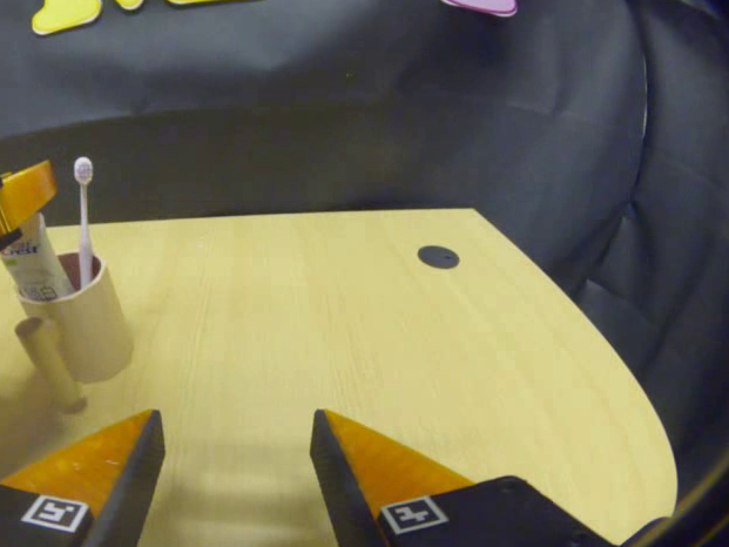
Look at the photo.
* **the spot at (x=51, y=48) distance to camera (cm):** 28.8
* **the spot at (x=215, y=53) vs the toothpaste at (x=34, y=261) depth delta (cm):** 19.6
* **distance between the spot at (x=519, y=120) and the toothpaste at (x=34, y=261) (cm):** 64.4
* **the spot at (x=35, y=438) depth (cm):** 17.6
